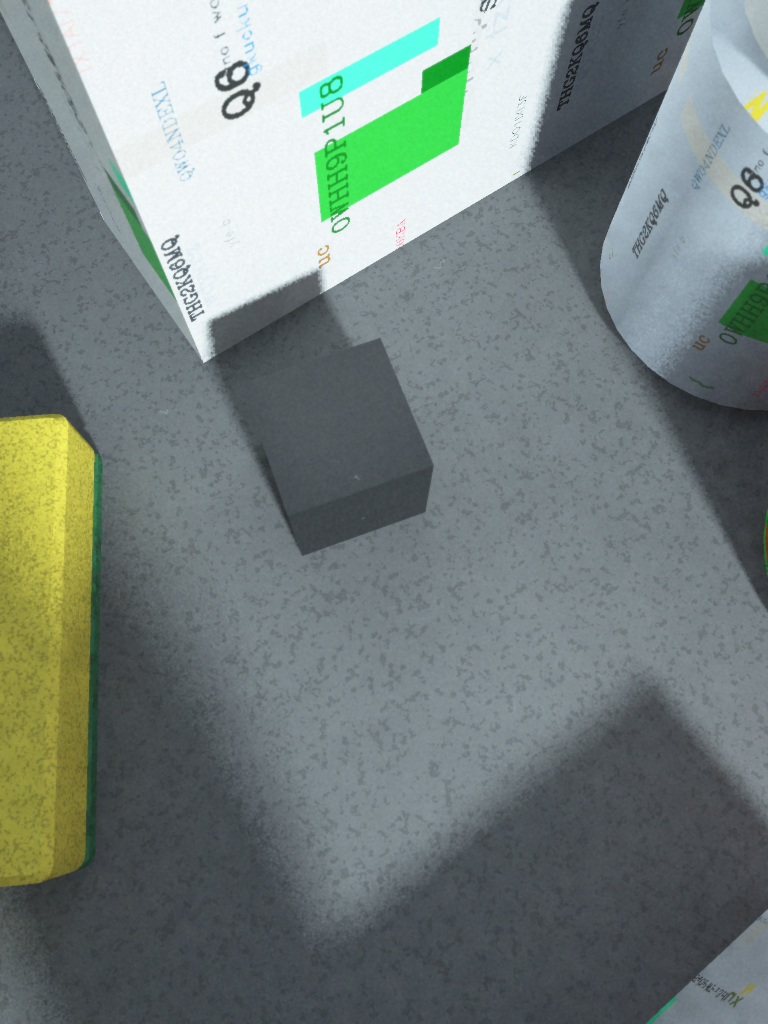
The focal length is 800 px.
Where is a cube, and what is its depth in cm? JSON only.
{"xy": [341, 445], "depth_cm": 19.0}
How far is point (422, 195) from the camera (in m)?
0.232
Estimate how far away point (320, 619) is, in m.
0.213
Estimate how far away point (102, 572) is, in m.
0.217
